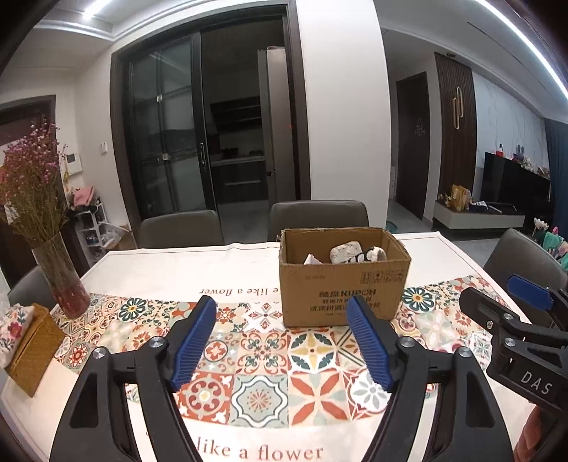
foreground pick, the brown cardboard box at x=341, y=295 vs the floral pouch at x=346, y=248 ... brown cardboard box
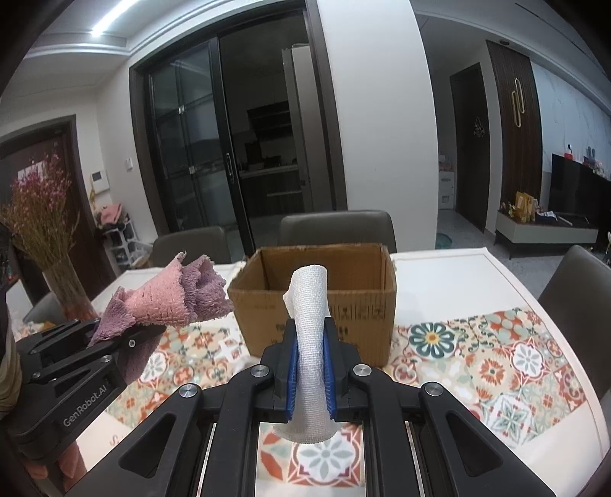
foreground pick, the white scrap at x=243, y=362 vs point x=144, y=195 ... white scrap at x=243, y=362
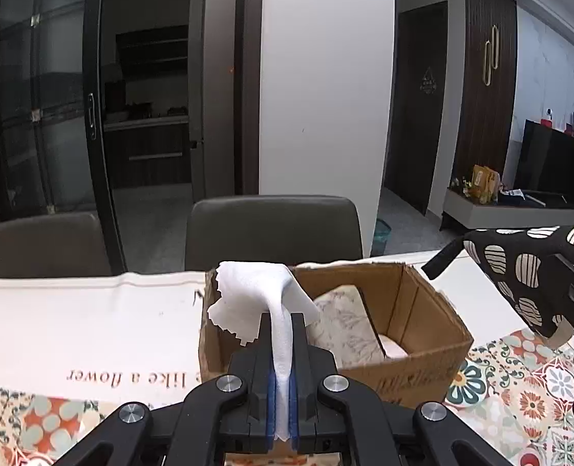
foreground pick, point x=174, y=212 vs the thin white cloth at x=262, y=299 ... thin white cloth at x=262, y=299
